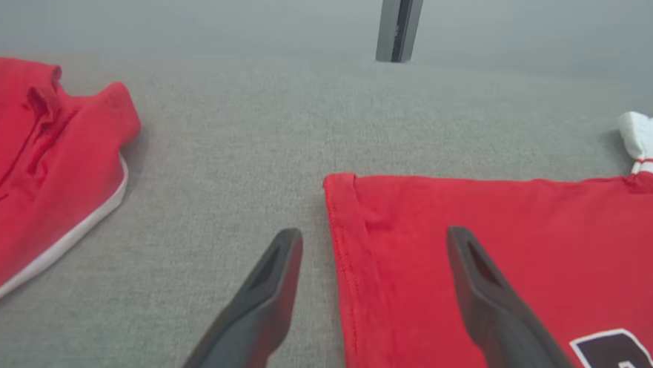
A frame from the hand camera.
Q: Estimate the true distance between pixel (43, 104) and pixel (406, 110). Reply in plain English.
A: Just about 255 mm.
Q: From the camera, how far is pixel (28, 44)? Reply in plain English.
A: About 674 mm.
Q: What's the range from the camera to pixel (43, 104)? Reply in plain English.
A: It's 246 mm away.
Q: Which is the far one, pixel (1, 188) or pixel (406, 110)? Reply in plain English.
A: Pixel (406, 110) is farther.
